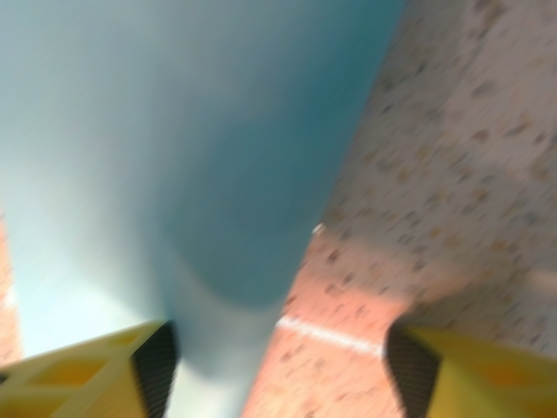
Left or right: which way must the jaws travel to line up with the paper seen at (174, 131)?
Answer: Left
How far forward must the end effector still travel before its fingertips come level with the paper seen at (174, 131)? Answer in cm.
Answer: Roughly 0.6 cm
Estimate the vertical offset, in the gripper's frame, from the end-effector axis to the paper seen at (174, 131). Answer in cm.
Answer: Up 5.5 cm
